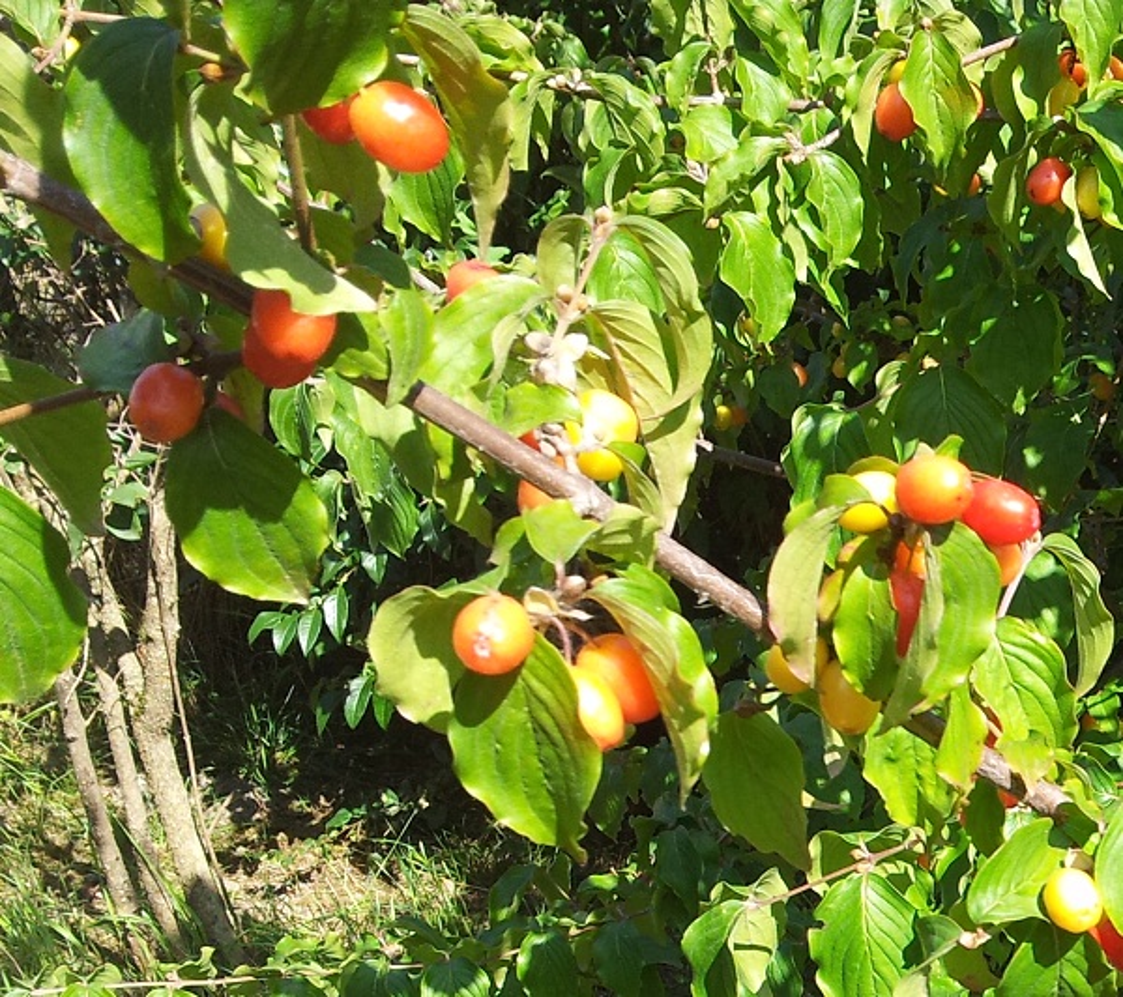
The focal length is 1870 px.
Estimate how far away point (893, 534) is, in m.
0.374
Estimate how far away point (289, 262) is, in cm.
30.2
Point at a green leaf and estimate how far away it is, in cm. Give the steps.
Pixel: (130, 135)
Edge pixels: (113, 23), (152, 257)
Span in pixels = sqrt((152 - 113)^2 + (257 - 23)^2) = 237 px
Physical span: about 3.8 cm
Depth = focal length * physical span / span in pixels = 1870 * 3.8 / 237 = 30.0 cm
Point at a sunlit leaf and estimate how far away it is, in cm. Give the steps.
Pixel: (526, 749)
Edge pixels: (502, 676), (575, 857)
Span in pixels = sqrt((575 - 502)^2 + (857 - 676)^2) = 195 px
Physical span: about 3.5 cm
Depth = focal length * physical span / span in pixels = 1870 * 3.5 / 195 = 33.6 cm
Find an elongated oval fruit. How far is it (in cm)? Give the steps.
Pixel: (493, 635)
Edge pixels: (470, 670), (515, 599)
Span in pixels = sqrt((515 - 470)^2 + (670 - 599)^2) = 84 px
Physical span: about 1.5 cm
Depth = focal length * physical span / span in pixels = 1870 * 1.5 / 84 = 33.4 cm
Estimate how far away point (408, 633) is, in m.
0.338
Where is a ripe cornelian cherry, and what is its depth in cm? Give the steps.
Pixel: (399, 128)
Edge pixels: (356, 94), (442, 159)
Span in pixels = sqrt((442 - 356)^2 + (159 - 94)^2) = 108 px
Physical span: about 1.9 cm
Depth = focal length * physical span / span in pixels = 1870 * 1.9 / 108 = 32.9 cm
